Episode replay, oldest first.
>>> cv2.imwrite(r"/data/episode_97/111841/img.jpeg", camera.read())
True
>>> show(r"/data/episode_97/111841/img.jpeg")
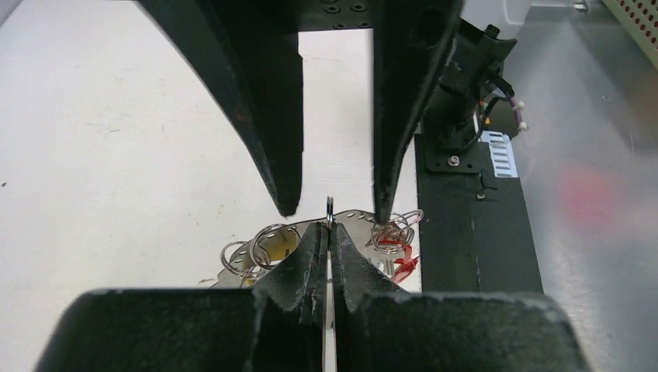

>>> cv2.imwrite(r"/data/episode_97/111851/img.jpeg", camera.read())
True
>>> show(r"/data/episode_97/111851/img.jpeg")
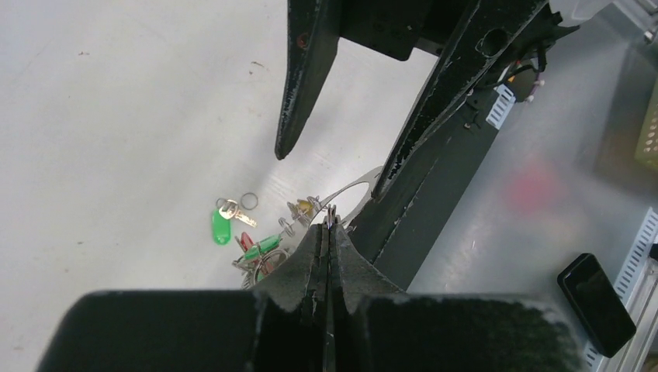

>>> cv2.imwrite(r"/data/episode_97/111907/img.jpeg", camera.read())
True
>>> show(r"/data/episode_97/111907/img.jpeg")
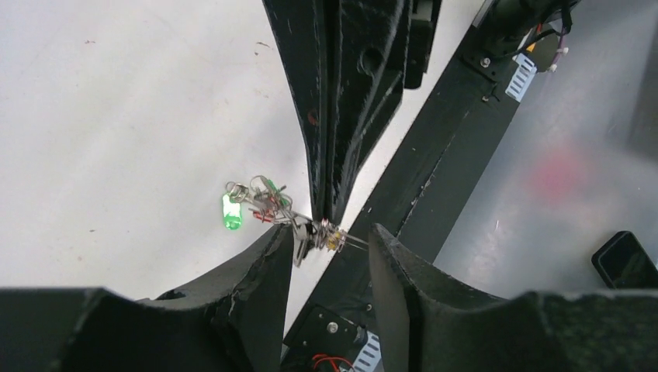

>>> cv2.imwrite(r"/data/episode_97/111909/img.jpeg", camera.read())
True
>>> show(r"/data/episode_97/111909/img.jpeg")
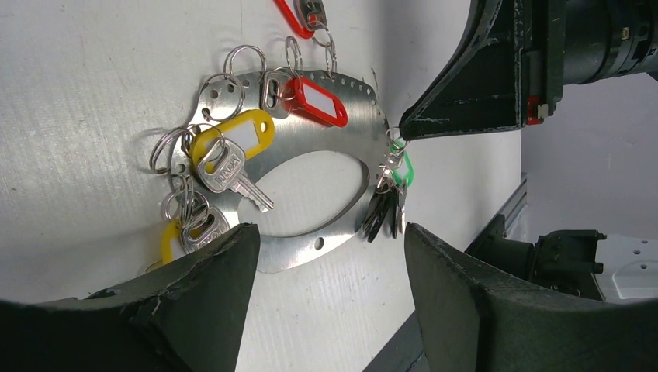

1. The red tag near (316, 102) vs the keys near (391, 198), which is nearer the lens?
the red tag
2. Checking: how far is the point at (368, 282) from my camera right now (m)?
about 0.276 metres
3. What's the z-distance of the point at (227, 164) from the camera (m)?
about 0.168 metres
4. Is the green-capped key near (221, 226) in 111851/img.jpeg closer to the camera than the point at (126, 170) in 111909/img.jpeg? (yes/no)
no
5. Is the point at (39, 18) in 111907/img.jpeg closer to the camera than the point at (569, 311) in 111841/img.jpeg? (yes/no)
no
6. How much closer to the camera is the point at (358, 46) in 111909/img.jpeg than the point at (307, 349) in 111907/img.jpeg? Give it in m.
0.190 metres
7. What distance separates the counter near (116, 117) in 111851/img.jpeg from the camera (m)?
about 0.425 metres
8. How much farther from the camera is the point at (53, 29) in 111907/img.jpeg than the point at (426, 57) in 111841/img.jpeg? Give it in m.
0.331 metres
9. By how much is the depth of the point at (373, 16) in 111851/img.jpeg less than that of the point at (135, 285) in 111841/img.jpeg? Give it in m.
0.197 metres
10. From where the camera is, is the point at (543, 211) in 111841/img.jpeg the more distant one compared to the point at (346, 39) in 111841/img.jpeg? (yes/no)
no
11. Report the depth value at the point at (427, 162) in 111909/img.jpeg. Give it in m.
about 0.352 metres
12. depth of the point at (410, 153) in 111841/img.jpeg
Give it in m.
about 0.436 metres
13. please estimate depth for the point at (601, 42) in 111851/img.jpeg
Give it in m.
about 0.608 metres
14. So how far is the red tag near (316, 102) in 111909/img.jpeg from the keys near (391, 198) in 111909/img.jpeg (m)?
about 0.116 metres
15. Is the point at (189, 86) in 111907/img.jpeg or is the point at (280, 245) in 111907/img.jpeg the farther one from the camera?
the point at (189, 86) in 111907/img.jpeg
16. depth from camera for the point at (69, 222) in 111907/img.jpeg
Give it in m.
about 0.401 metres
